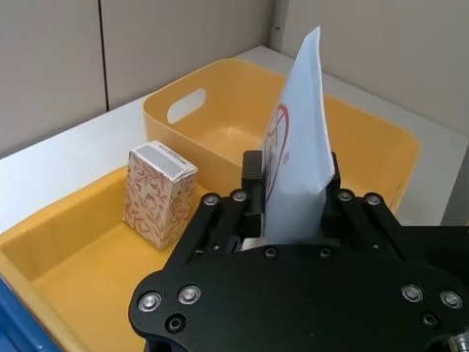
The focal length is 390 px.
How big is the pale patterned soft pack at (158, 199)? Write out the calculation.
Real span: about 10.8 cm
Edge pixels: (153, 244), (165, 146)
Span in the image = sqrt((165 - 153)^2 + (244 - 146)^2) = 99 px
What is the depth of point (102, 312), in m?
0.349
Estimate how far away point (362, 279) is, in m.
0.105
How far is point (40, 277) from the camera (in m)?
0.364
